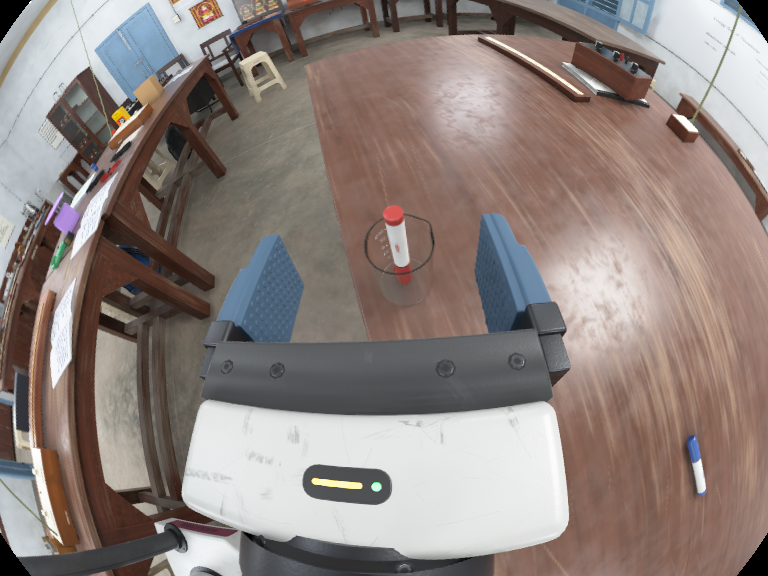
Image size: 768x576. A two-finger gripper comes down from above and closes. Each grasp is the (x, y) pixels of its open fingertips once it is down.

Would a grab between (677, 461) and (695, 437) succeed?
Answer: No

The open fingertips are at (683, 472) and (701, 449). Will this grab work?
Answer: Yes

